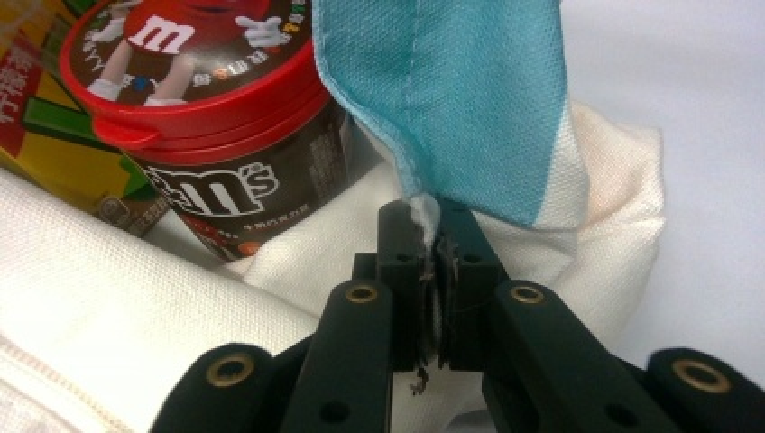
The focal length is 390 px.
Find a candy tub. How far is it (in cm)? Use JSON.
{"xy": [206, 127], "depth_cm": 8.3}
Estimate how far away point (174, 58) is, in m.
0.084
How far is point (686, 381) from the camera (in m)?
0.050
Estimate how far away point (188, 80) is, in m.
0.081
